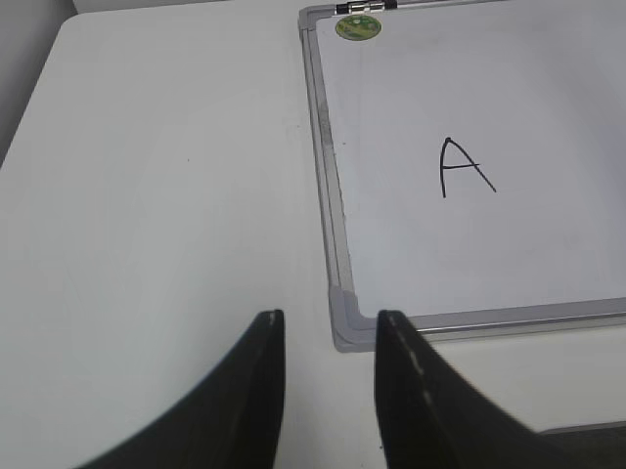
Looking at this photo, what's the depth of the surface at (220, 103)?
The depth is 52.3 cm.

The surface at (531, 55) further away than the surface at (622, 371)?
Yep

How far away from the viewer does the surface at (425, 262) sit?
About 38.7 cm.

